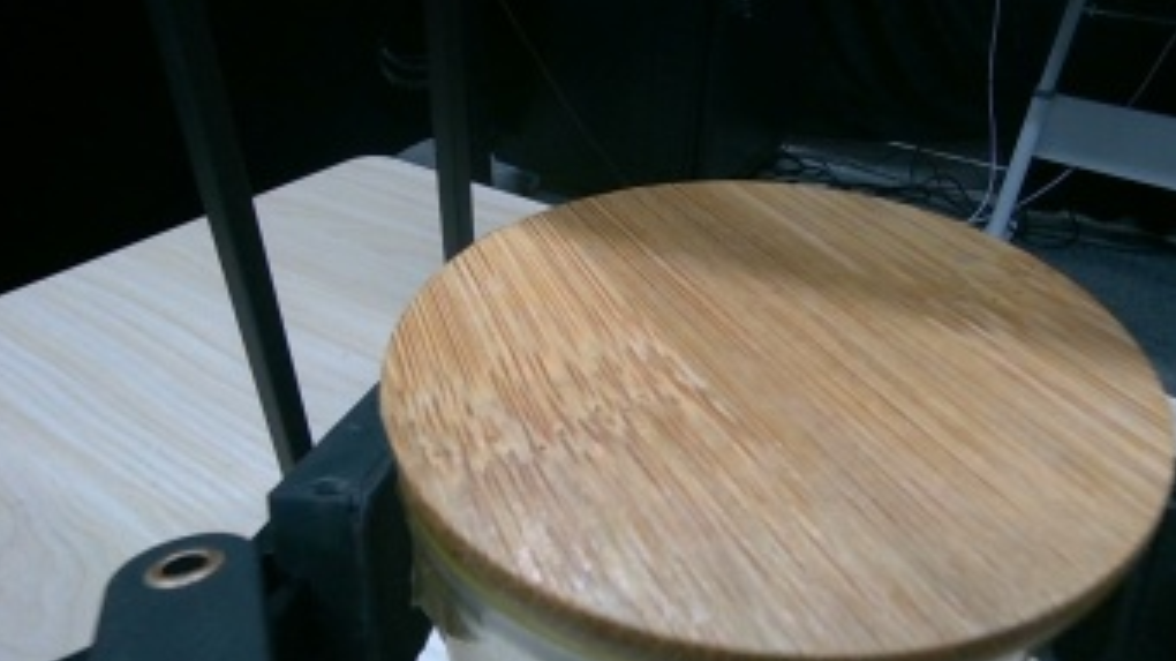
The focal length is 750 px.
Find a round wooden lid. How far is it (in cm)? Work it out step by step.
Location: (779, 427)
Edge pixels: (392, 434), (1170, 434)
Size in the image = 1170 - 392 = 778 px
True size ≈ 6.8 cm
Distance = focal length · true size / size in the image = 750 · 6.8 / 778 = 6.6 cm
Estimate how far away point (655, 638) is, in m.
0.051
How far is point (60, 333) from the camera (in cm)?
37.9
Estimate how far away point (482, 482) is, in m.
0.061
